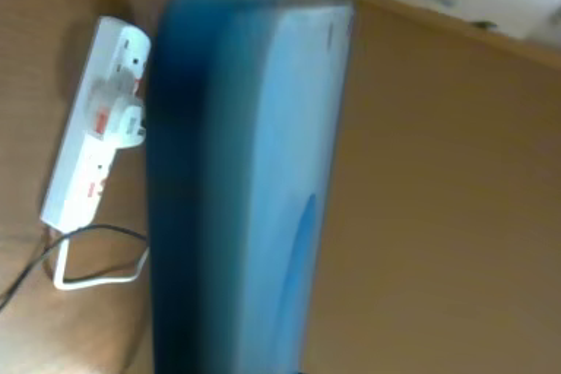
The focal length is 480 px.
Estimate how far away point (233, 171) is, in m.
0.064
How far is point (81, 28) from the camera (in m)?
0.405
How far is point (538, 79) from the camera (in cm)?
63.8
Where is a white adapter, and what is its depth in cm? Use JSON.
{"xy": [105, 116], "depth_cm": 41.5}
